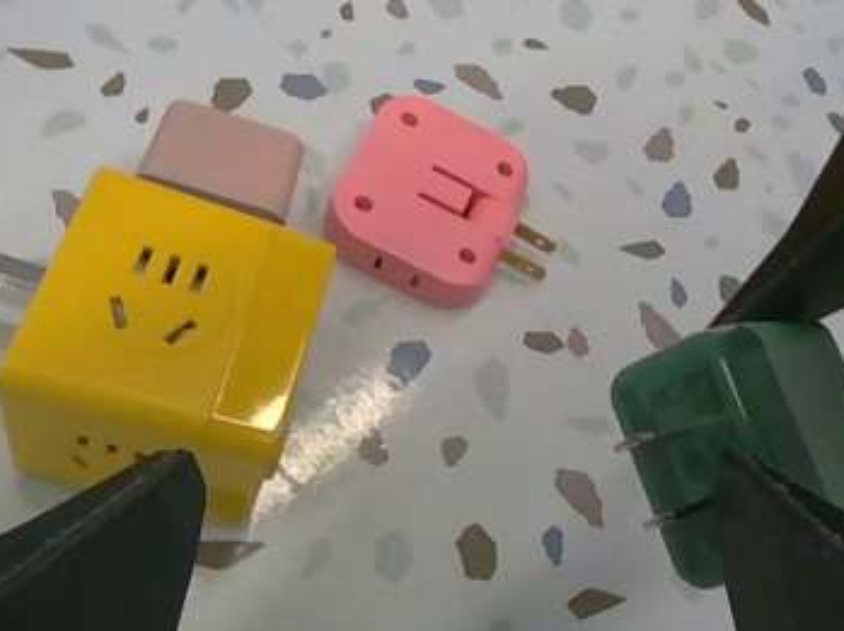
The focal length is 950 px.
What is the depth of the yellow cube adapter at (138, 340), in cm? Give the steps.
Actual size ≈ 5.8 cm
Endpoints: (27, 309), (296, 386)
Size in pixels = √((296 − 27)² + (386 − 309)²) = 280 px
Depth = focal length × actual size ÷ size in pixels = 950 × 5.8 ÷ 280 = 19.7 cm
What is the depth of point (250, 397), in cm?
20.3
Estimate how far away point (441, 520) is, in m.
0.27
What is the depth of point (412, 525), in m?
0.27
